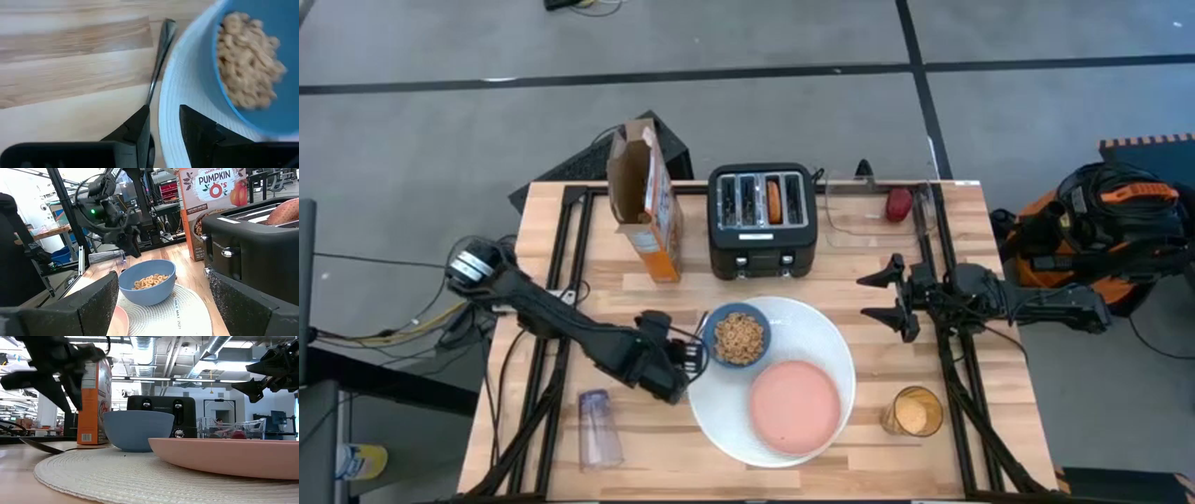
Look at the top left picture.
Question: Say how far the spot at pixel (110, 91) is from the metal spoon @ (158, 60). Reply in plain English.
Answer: That's roughly 7.0 cm.

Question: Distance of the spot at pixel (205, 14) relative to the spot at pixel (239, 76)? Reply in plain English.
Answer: Around 10.3 cm.

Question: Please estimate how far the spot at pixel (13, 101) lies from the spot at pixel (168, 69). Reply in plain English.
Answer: 16.8 cm

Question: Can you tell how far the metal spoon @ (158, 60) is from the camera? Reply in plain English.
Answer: 19.0 cm, roughly.

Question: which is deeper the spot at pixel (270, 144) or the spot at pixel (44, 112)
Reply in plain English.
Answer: The spot at pixel (44, 112) is farther.

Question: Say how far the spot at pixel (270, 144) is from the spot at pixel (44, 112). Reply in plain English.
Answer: Straight line: 18.3 cm.

